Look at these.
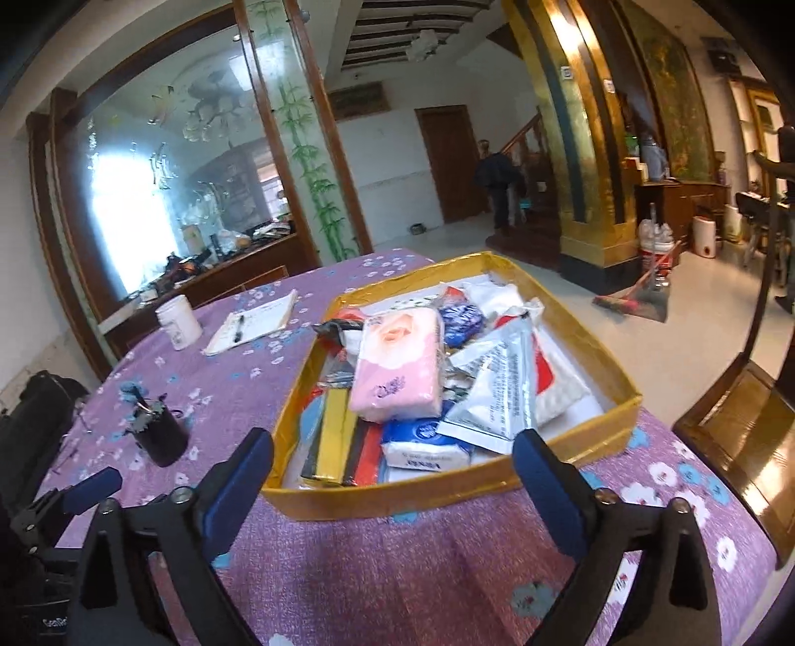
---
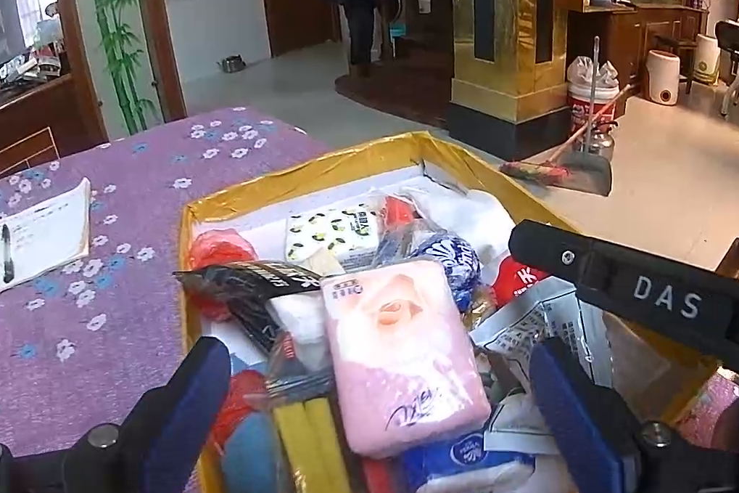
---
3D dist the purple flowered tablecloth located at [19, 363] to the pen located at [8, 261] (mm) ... 181
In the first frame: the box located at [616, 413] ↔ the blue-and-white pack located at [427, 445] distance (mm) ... 111
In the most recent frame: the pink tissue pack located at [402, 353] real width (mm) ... 56
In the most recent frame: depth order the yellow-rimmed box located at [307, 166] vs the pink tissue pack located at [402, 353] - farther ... yellow-rimmed box
